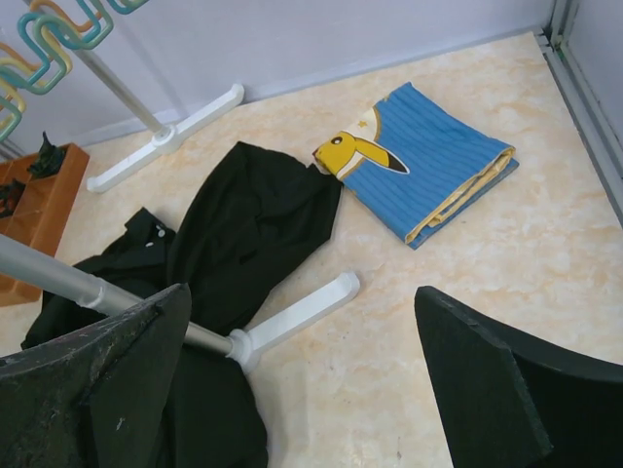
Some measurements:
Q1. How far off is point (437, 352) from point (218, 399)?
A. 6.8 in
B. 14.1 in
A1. B. 14.1 in

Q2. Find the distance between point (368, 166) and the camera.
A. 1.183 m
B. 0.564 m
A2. B. 0.564 m

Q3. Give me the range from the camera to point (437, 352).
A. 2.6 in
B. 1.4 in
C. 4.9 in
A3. C. 4.9 in

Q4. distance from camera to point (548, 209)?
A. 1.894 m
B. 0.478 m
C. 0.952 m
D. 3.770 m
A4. B. 0.478 m

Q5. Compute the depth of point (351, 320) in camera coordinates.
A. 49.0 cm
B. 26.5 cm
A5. A. 49.0 cm

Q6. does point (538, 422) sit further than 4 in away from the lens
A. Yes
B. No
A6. B. No

